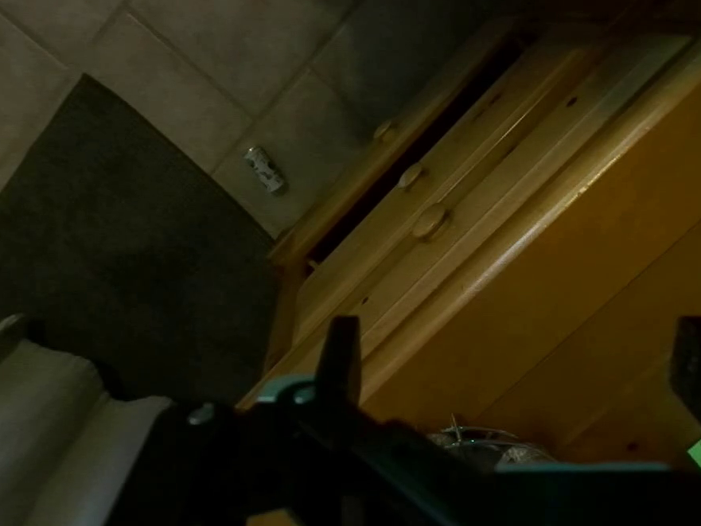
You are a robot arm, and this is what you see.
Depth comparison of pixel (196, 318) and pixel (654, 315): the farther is pixel (196, 318).
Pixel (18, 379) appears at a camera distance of 119.0 cm.
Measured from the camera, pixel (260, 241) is 123.1 cm away.
